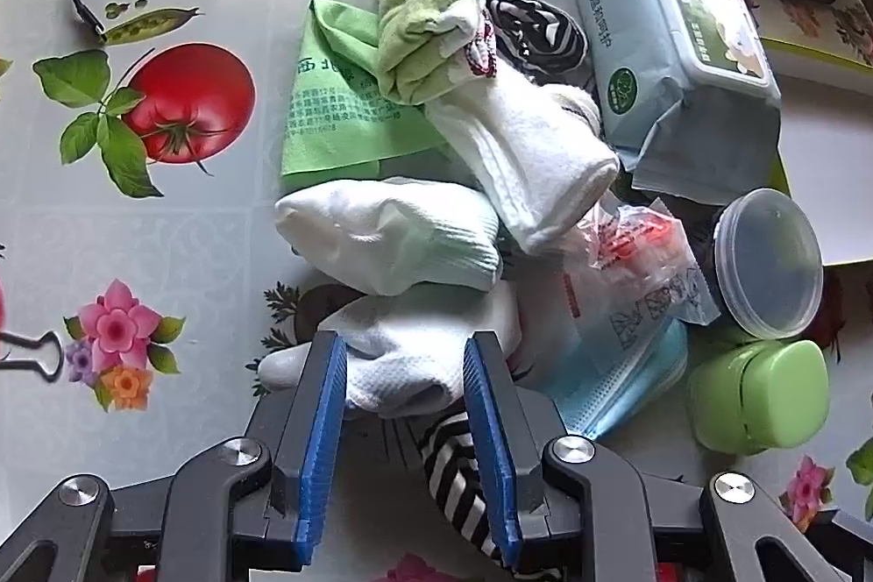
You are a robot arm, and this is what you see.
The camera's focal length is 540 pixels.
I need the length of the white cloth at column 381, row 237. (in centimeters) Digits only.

8.0

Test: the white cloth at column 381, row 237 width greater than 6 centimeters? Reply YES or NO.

NO

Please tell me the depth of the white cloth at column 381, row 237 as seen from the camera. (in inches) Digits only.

7.2

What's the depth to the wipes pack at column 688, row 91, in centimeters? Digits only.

22.3

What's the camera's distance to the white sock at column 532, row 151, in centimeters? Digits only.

20.0

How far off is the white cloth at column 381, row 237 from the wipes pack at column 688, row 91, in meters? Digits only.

0.161

